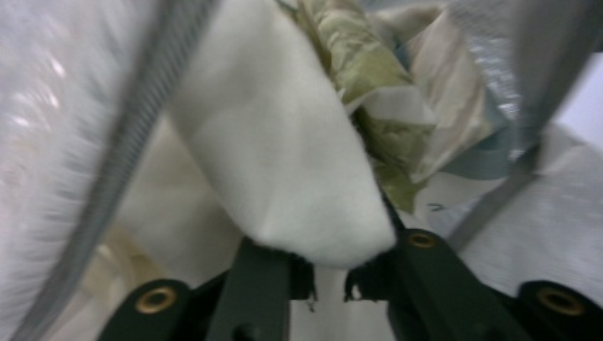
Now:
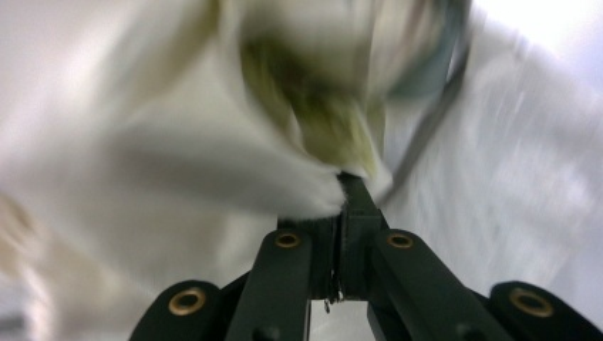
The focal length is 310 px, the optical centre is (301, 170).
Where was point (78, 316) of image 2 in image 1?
out of view
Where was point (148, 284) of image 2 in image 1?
out of view
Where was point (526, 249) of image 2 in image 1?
out of view
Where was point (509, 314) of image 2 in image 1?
on the gripper
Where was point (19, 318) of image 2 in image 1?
out of view
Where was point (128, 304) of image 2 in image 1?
out of view
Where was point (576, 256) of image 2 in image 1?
out of view
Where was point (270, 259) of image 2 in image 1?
on the gripper
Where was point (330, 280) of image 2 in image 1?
on the gripper
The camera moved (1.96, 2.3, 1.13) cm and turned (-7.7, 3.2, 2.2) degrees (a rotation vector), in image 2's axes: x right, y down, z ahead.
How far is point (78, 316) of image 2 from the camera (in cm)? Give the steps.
Match in image 1: out of view, so can't triangulate
Depth by eye ≈ 11.5 cm
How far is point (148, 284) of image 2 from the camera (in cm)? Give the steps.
Match in image 1: out of view, so can't triangulate
Depth by eye ≈ 12.4 cm
